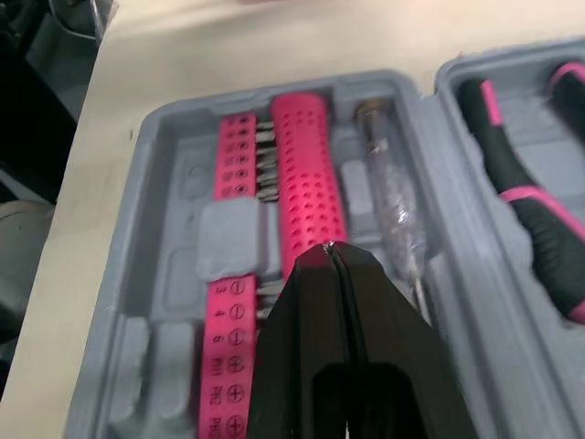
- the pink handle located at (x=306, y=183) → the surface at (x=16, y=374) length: 129 millimetres
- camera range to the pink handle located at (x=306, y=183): 131 millimetres
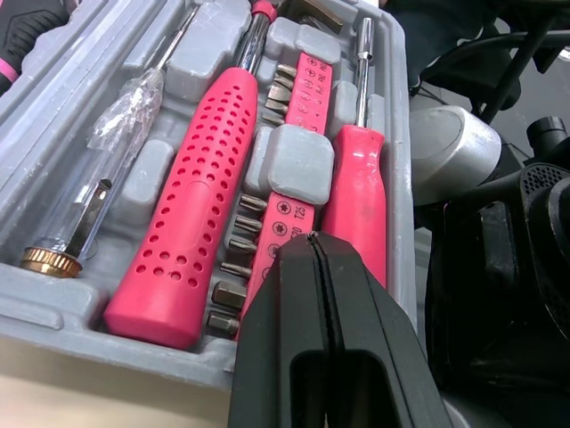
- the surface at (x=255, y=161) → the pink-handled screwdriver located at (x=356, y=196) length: 38 millimetres
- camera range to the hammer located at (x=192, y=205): 104 millimetres
